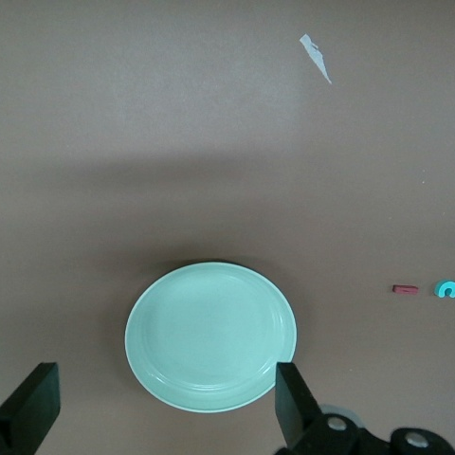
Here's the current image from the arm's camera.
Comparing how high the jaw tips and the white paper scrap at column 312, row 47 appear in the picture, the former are lower.
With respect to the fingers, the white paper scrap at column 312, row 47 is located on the right.
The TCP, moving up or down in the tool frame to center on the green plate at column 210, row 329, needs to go 7.8cm down.
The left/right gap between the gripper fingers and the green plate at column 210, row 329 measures 3.3cm to the right.
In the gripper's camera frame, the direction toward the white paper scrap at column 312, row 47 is up.
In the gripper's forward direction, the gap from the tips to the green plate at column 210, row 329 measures 26.9cm.
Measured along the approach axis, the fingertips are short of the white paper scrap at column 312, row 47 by 22.0cm.
